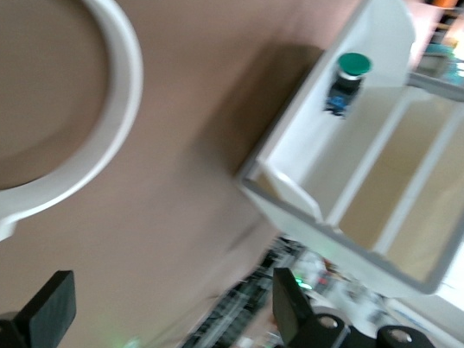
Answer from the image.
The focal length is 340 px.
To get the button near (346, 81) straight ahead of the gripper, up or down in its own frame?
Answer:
up
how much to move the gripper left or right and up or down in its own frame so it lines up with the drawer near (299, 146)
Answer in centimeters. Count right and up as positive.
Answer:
(15.2, 4.0)
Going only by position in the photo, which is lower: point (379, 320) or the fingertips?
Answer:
point (379, 320)
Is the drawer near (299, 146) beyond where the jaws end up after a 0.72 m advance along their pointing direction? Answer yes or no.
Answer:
no
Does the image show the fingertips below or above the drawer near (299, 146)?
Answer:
below
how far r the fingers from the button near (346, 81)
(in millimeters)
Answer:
345
